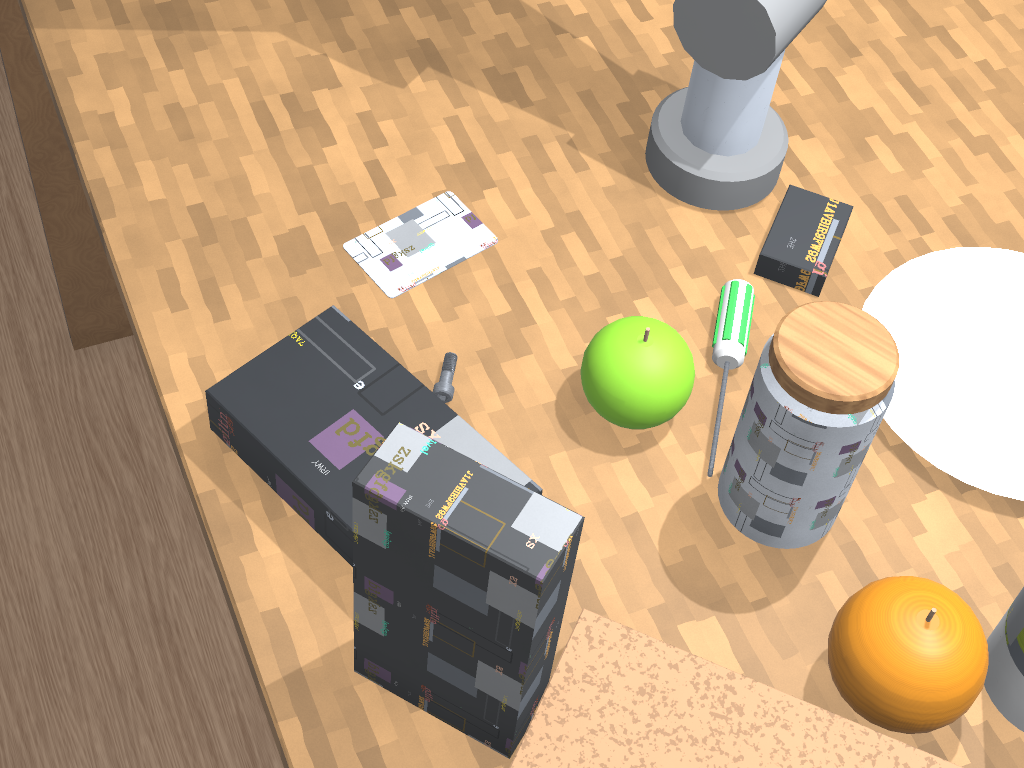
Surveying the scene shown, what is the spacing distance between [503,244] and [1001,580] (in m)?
0.36

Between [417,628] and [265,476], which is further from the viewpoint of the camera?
[265,476]

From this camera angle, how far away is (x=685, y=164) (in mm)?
995

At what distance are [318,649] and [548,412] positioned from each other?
0.662 ft

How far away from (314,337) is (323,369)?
24 millimetres

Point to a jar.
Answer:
(807,423)

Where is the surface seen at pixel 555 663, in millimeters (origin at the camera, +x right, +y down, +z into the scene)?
(23, 147, 812)

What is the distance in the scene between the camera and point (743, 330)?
3.063ft

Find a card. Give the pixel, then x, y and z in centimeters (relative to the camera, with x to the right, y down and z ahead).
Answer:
[420,244], at (-5.8, -8.9, 98.0)

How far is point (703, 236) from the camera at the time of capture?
3.294ft

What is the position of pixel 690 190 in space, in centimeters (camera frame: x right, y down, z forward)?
(11.7, -12.6, 100.5)

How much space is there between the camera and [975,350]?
0.96m

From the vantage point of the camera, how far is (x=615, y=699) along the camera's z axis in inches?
30.20

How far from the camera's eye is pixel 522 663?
695mm

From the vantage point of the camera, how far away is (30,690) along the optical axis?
149.6cm

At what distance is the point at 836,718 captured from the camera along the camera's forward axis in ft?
2.53

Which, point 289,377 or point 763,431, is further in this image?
point 289,377

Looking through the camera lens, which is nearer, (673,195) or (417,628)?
(417,628)

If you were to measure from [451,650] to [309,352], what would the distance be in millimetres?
226
